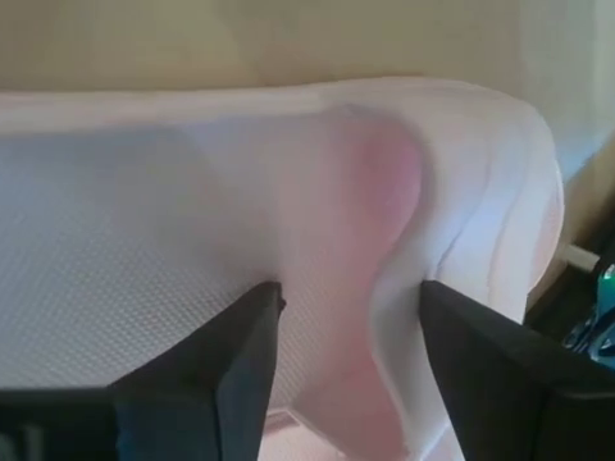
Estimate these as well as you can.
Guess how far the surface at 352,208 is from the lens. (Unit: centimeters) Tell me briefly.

From the viewpoint of this photo, the surface at 352,208 is 12.6 centimeters away.

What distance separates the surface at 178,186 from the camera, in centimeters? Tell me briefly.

In this image, the depth of the surface at 178,186 is roughly 10.1 centimeters.

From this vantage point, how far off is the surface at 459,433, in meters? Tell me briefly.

The range from the camera to the surface at 459,433 is 0.085 meters.

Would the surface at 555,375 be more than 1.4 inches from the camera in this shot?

yes

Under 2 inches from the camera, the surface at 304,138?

no

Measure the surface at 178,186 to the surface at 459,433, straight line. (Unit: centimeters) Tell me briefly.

The surface at 178,186 and the surface at 459,433 are 8.3 centimeters apart.

